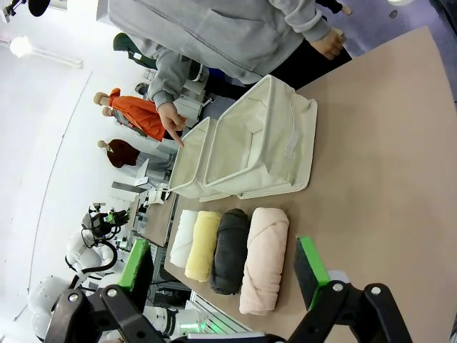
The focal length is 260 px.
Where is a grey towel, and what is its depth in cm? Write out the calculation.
Pixel: (228, 250)
Opposite edges: (223, 295), (238, 209)
Size in the image = √((238 - 223)² + (295 - 209)²) = 87 px
Actual size ≈ 21.4 cm
Distance from the camera = focal length × actual size / size in the image = 260 × 21.4 / 87 = 64.0 cm
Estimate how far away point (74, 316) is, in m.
0.075
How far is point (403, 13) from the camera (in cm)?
112.9
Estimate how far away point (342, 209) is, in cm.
41.7
